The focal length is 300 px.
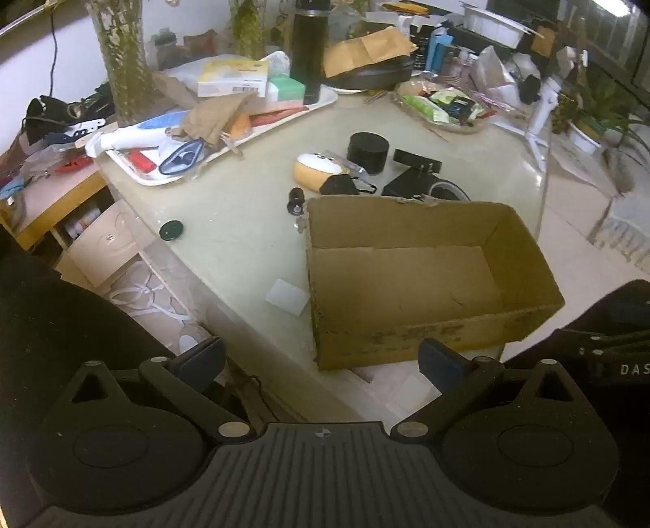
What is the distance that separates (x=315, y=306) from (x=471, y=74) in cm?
87.5

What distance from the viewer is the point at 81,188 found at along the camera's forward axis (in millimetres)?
503

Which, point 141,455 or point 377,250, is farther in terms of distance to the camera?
point 377,250

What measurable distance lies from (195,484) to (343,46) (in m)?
0.696

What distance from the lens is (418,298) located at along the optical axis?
0.293 meters

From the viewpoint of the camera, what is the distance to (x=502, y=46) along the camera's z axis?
61.2 centimetres

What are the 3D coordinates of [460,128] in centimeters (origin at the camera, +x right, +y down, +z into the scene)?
(28.4, -29.2, 52.4)

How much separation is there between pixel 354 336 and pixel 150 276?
78.2 cm

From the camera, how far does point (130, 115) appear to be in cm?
39.3

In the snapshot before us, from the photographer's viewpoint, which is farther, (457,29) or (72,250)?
(457,29)

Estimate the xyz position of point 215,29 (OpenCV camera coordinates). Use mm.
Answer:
(-341, -772, 687)

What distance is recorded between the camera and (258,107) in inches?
17.76

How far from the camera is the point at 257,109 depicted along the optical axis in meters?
0.452

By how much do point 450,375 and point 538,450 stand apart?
0.059 metres

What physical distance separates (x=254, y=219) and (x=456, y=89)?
636mm

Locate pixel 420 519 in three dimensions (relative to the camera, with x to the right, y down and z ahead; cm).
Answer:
(1.6, 4.1, 3.5)

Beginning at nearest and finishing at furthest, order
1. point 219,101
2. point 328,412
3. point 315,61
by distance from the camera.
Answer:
point 328,412
point 219,101
point 315,61

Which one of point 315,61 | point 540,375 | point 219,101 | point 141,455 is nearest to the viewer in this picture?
point 141,455

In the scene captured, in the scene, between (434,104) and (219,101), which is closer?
(219,101)

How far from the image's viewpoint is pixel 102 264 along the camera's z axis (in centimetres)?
65.8

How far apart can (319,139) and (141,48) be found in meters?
0.358

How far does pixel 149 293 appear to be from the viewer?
0.751m

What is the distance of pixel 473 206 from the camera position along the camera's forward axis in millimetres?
289
